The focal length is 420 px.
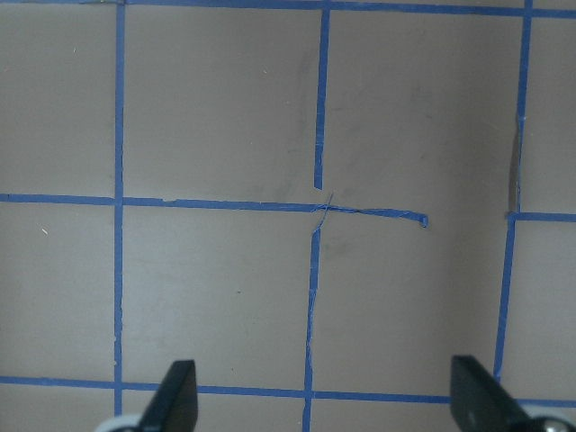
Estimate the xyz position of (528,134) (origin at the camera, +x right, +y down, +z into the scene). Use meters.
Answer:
(0.286, -0.099, 0.498)

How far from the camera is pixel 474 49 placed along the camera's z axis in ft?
1.605

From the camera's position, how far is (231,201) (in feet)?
1.678

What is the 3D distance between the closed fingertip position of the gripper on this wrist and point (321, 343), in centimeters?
38.1

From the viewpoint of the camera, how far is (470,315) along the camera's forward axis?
0.520 meters

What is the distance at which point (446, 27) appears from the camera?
0.487m

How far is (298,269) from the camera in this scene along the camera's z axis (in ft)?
1.700

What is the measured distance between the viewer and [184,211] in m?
0.513

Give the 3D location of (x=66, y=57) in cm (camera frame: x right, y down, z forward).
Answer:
(-26.6, -19.2, 49.8)

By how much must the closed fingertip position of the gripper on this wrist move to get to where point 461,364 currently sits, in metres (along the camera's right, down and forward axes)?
(0.045, -0.009, -0.023)

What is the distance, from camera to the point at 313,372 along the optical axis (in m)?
0.531

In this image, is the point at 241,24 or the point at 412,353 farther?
the point at 412,353

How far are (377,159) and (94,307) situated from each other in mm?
398

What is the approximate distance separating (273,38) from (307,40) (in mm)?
40

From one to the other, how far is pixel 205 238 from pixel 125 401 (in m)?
0.240

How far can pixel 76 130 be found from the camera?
0.506 meters

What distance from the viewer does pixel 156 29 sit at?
0.493 metres

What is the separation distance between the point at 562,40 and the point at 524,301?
0.315 meters

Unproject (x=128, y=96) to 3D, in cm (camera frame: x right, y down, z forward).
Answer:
(-19.3, -14.5, 50.1)

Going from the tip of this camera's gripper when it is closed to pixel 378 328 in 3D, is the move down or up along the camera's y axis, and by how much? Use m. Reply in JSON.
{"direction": "down", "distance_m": 0.081}

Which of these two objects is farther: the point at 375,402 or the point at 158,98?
the point at 375,402

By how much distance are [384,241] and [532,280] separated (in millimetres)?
189

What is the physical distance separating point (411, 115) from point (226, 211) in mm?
251

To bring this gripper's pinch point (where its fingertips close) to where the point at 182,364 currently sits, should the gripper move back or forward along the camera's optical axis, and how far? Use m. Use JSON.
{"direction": "back", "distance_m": 0.019}

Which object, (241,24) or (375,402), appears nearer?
(241,24)
